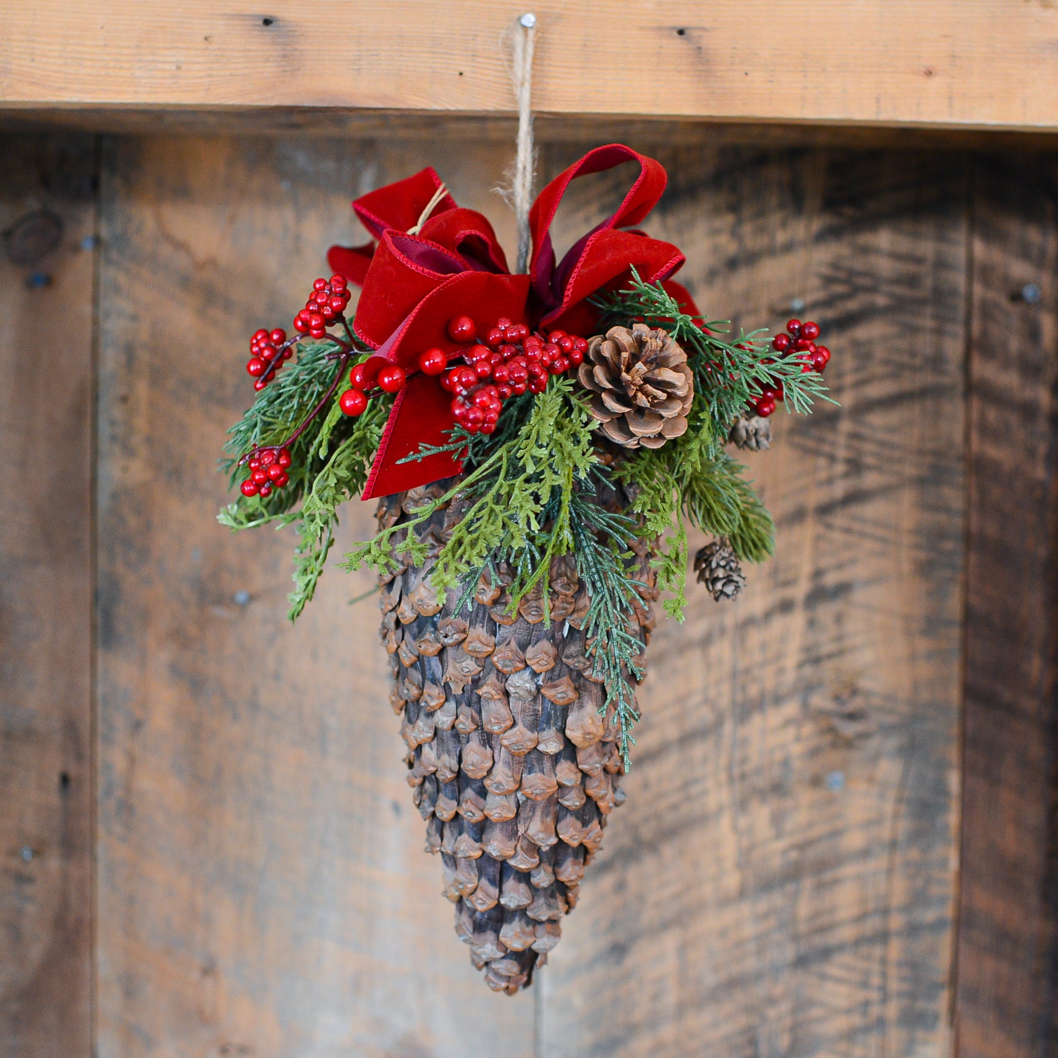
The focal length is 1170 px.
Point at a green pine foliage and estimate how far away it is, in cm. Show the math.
Pixel: (536, 481)
Opposite edges: (219, 515), (824, 397)
Apparent size = √((824 - 219)² + (515 - 397)²) = 616 px
Real size ≈ 28.5 cm
Depth = focal length × real size / apparent size = 1170 × 28.5 / 616 = 54.1 cm
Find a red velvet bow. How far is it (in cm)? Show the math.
Pixel: (479, 290)
Opposite edges: (371, 363), (663, 169)
Apparent size = √((663 - 371)² + (363 - 169)²) = 351 px
Real size ≈ 15.9 cm
Depth = focal length × real size / apparent size = 1170 × 15.9 / 351 = 53.0 cm
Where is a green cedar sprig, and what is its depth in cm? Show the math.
Pixel: (506, 498)
Opposite edges: (345, 568), (595, 422)
Apparent size = √((595 - 345)² + (568 - 422)²) = 290 px
Real size ≈ 12.7 cm
Depth = focal length × real size / apparent size = 1170 × 12.7 / 290 = 51.2 cm
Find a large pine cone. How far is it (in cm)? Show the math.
Pixel: (501, 744)
Opposite edges: (446, 481), (531, 977)
Apparent size = √((531 - 446)² + (977 - 481)²) = 503 px
Real size ≈ 23.8 cm
Depth = focal length × real size / apparent size = 1170 × 23.8 / 503 = 55.4 cm
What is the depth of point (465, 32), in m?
0.662
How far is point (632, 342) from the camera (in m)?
0.513
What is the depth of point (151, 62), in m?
0.659
